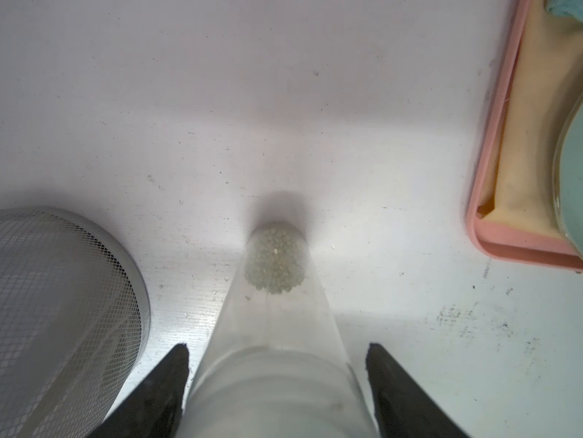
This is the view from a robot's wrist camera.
Give me the range from the camera to the point at (x=531, y=346). Measure in metres. Format: JSON
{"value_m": 0.269}
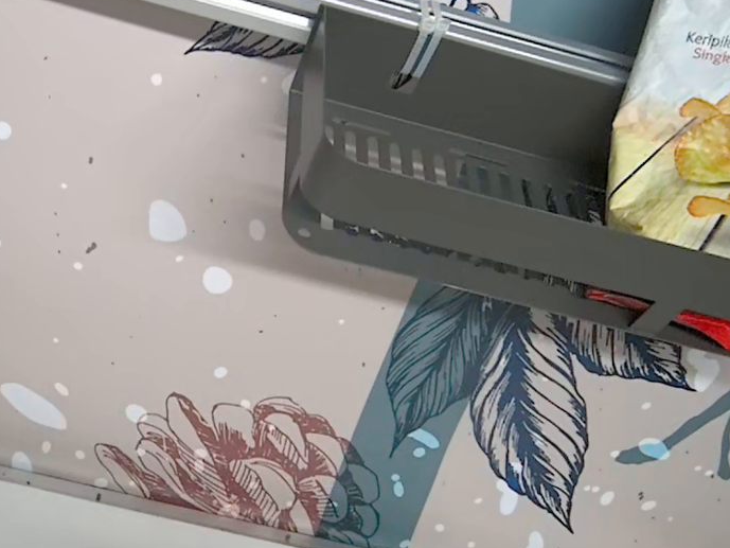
Give me the range from the camera to the point at (x=39, y=49). Measure in metres. Format: JSON
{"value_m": 0.447}
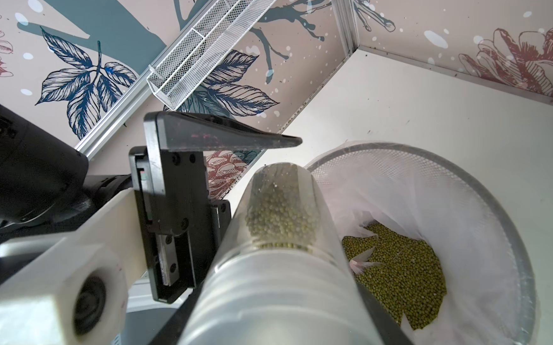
Give me the range from the camera to the point at (x=313, y=56). Measure in metres. Format: JSON
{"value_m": 0.714}
